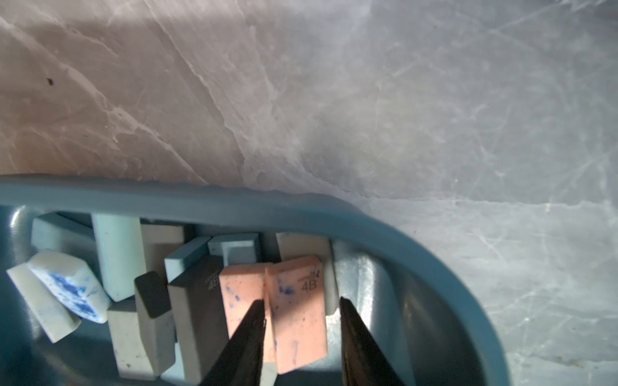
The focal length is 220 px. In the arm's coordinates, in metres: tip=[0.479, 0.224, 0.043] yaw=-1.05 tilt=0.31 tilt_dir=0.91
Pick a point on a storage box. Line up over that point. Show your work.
Storage box: at (234, 203)
Spot straight below the gripper: (303, 312)
Gap right in the picture ≈ -0.010 m
Gap up in the picture ≈ 0.054 m
Picture right, in the arm's axes = (cos(yaw), sin(yaw)) = (cos(-1.05), sin(-1.05)) = (0.498, -0.867)
Picture up, in the arm's axes = (-sin(yaw), cos(yaw)) = (0.867, 0.498)
Move = gap right · picture right + gap up · picture up = -0.010 · (0.498, -0.867) + 0.054 · (0.867, 0.498) = (0.042, 0.036) m
Goal = tip + move = (0.479, 0.224) + (0.042, 0.036) = (0.521, 0.260) m
Distance to move = √(0.042² + 0.036²) = 0.055 m
Already lined up (within 0.02 m)? 0.055 ≥ 0.02, so no
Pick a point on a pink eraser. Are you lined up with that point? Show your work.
Pink eraser: at (297, 301)
Spot straight below the gripper: (303, 312)
Gap right in the picture ≈ -0.002 m
Gap up in the picture ≈ 0.006 m
Picture right, in the arm's axes = (cos(yaw), sin(yaw)) = (cos(-1.05), sin(-1.05)) = (0.498, -0.867)
Picture up, in the arm's axes = (-sin(yaw), cos(yaw)) = (0.867, 0.498)
Move = gap right · picture right + gap up · picture up = -0.002 · (0.498, -0.867) + 0.006 · (0.867, 0.498) = (0.004, 0.005) m
Goal = tip + move = (0.479, 0.224) + (0.004, 0.005) = (0.483, 0.229) m
Distance to move = √(0.004² + 0.005²) = 0.006 m
Lined up (within 0.02 m)? 0.006 < 0.02, so yes
